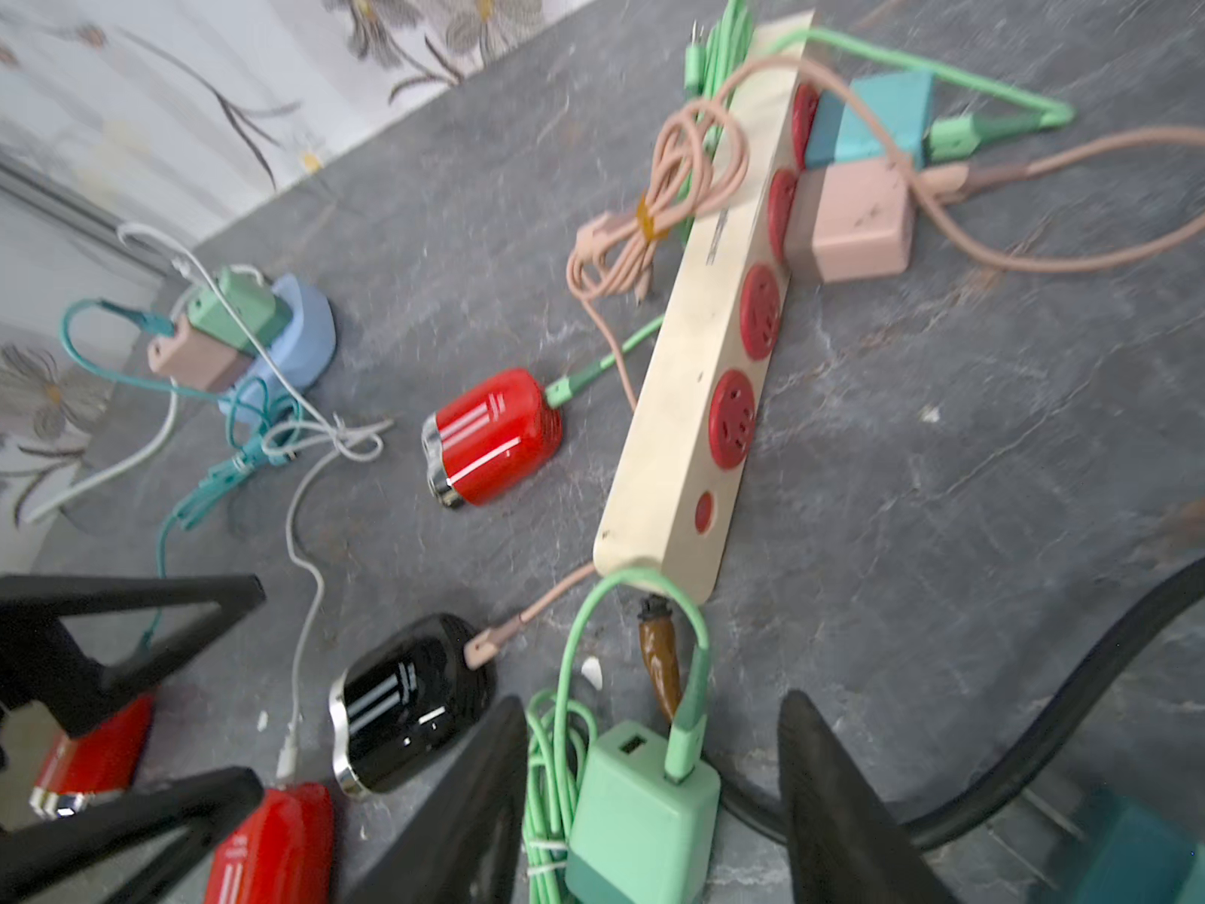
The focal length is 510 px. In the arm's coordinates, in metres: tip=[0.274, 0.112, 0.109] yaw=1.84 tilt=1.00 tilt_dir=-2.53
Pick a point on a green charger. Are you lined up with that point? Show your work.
Green charger: pixel (636, 813)
Where the gripper would land, going straight down: (780, 720)
Offset right in the image ≈ -0.038 m
Offset up in the image ≈ -0.024 m
Image right, in the arm's axes = (cos(yaw), sin(yaw)) = (cos(1.84), sin(1.84)) = (-0.266, 0.964)
Image up, in the arm's axes = (-sin(yaw), cos(yaw)) = (-0.964, -0.266)
Move = offset right × image right + offset up × image up = -0.038 × (-0.266, 0.964) + (-0.024) × (-0.964, -0.266) = (0.033, -0.030) m
Goal = tip + move = (0.274, 0.112) + (0.033, -0.030) = (0.307, 0.082) m
Length of the move = √(0.033² + (-0.030)²) = 0.045 m
Lined up (within 0.02 m)? 0.045 ≥ 0.02, so no
